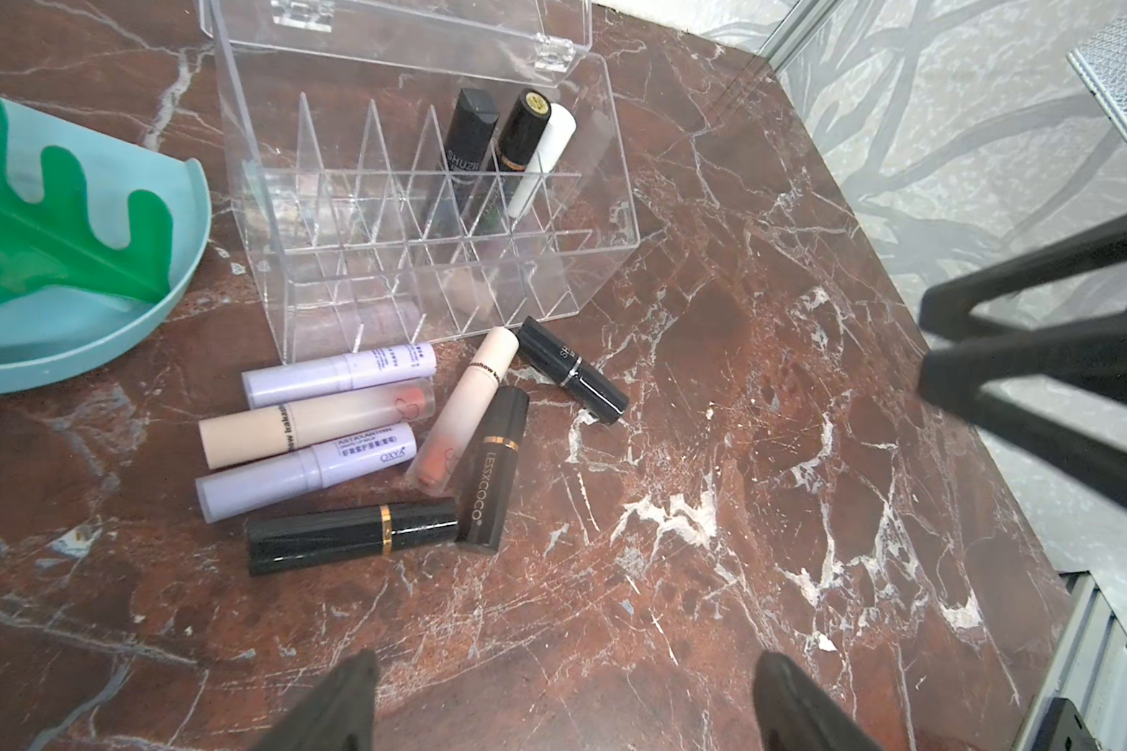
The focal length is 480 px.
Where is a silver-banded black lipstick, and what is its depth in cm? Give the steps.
Pixel: (553, 358)
Edge pixels: (519, 330), (621, 414)
Span in pixels = √((621 − 519)² + (414 − 330)²) = 132 px
Real span ≈ 7.5 cm
Depth = focal length × real span ÷ span in pixels = 480 × 7.5 ÷ 132 = 27.3 cm
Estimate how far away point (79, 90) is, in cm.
22.0
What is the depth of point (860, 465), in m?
0.415
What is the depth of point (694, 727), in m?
0.254
